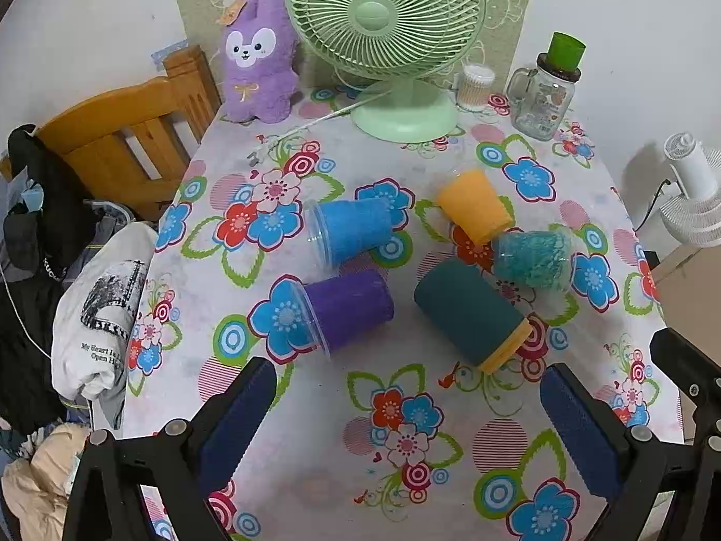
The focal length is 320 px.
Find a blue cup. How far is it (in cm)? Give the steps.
Location: (350, 227)
Edge pixels: (347, 200), (350, 258)
Size in pixels = √((350 - 347)² + (258 - 200)²) = 58 px
Real size ≈ 5.9 cm
Distance from the camera = focal length × real size / size in pixels = 320 × 5.9 / 58 = 32.6 cm
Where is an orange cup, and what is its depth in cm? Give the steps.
Location: (473, 210)
Edge pixels: (453, 223), (496, 192)
Size in pixels = √((496 - 453)² + (223 - 192)²) = 53 px
Real size ≈ 6.2 cm
Distance from the camera = focal length × real size / size in pixels = 320 × 6.2 / 53 = 37.4 cm
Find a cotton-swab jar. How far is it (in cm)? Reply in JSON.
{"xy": [475, 85], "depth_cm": 45.8}
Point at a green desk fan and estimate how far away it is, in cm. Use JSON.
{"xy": [387, 10], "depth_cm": 23.6}
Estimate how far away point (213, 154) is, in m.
0.426
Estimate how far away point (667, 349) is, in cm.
10.6
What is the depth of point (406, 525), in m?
0.231
